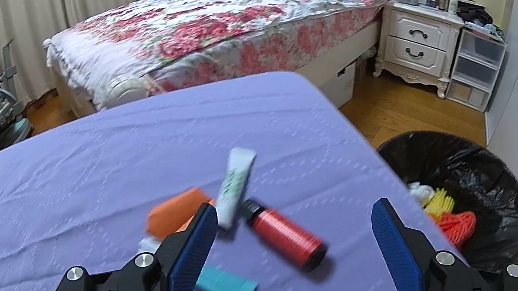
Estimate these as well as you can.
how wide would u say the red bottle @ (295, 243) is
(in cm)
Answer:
about 2.2 centimetres
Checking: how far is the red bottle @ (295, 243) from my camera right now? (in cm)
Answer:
about 16.3 centimetres
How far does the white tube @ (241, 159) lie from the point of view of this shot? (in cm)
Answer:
about 24.7 centimetres
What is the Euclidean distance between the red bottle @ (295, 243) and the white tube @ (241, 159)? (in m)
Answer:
about 0.110 metres
